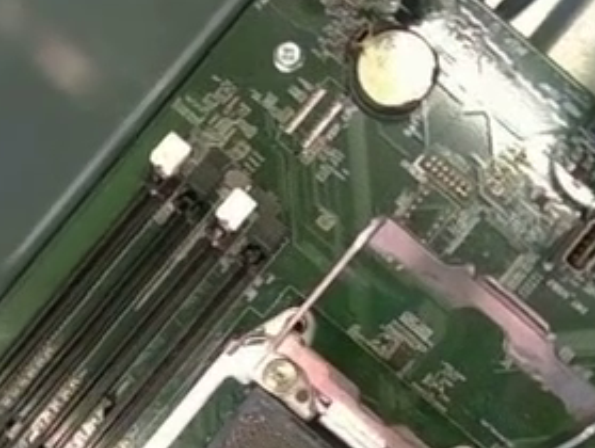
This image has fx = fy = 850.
depth of the surface at (186, 254)
[a] 21.5 centimetres
[b] 37.0 centimetres
=> a
depth from camera for the surface at (310, 107)
[a] 12.7 centimetres
[b] 39.4 centimetres
[c] 22.4 centimetres
=> c
Report the point-to-point distance between the surface at (252, 150) and the surface at (536, 190).
[a] 7.5 centimetres
[b] 14.9 centimetres
=> a
